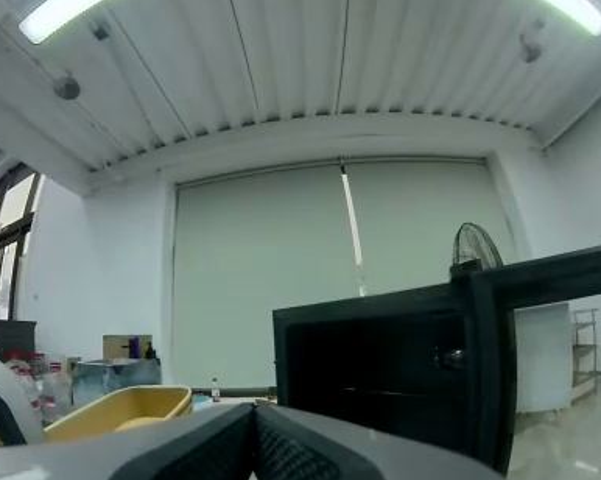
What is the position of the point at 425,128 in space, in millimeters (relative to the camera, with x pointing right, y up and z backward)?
(1279, 1149, -2289)

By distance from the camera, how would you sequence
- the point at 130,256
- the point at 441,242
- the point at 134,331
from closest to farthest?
the point at 134,331
the point at 130,256
the point at 441,242

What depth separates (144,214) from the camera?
2.038 meters

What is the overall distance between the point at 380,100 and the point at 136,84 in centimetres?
212.6

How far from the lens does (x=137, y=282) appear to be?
5.907 ft

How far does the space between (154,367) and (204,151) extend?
6.570 feet

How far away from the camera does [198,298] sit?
6.311 feet

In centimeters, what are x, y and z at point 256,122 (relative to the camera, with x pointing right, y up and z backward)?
(-39.6, 116.1, -222.7)

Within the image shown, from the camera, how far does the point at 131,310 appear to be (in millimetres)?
1709

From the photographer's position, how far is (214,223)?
2.181 metres

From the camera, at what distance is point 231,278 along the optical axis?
2001 mm

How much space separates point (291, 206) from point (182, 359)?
1747 mm

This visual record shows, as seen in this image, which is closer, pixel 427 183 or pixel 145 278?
pixel 145 278

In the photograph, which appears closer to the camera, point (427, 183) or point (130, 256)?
point (130, 256)

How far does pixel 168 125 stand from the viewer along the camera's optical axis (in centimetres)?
199.0

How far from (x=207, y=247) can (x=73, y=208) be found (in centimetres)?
189.2

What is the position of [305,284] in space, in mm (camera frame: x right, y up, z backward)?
(53, -378, -2007)

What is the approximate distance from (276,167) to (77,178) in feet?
7.333

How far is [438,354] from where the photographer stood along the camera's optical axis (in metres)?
0.314

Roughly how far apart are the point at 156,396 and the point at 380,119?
269.1cm

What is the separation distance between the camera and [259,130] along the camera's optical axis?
220.7 centimetres

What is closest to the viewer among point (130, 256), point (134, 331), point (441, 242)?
point (134, 331)

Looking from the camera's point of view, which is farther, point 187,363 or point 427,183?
point 427,183
